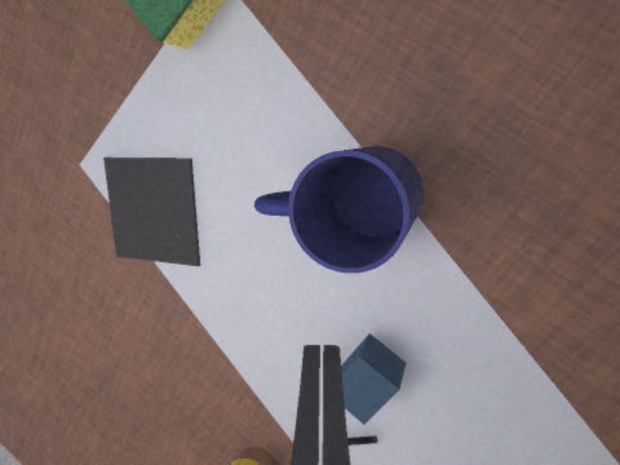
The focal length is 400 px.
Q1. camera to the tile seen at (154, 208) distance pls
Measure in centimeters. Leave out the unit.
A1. 35.3

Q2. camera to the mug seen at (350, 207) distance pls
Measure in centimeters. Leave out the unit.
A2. 28.8

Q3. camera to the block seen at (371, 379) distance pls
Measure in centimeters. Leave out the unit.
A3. 27.8

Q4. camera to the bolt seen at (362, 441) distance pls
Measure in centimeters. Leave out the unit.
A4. 32.7

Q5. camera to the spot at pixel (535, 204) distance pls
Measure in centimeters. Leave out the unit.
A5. 25.0

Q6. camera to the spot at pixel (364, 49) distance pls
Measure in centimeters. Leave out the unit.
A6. 26.4

